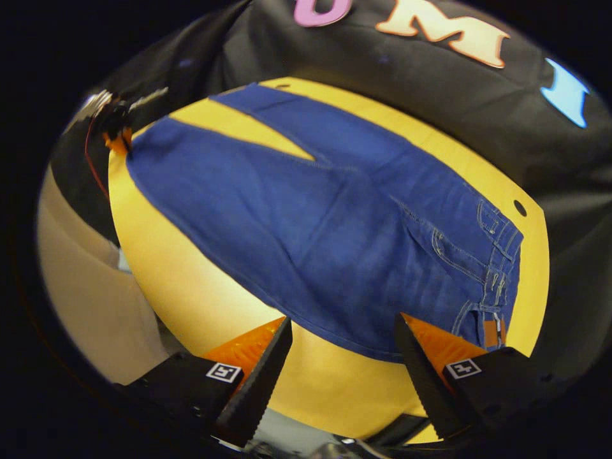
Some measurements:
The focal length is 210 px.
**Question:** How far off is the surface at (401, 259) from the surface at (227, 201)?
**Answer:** That's roughly 249 mm.

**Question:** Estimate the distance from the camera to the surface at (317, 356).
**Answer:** Somewhere near 184 mm.

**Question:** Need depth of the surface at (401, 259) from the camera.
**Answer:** 226 mm.

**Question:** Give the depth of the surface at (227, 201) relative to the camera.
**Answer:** About 277 mm from the camera.

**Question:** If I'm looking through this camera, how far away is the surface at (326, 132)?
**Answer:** 343 mm.

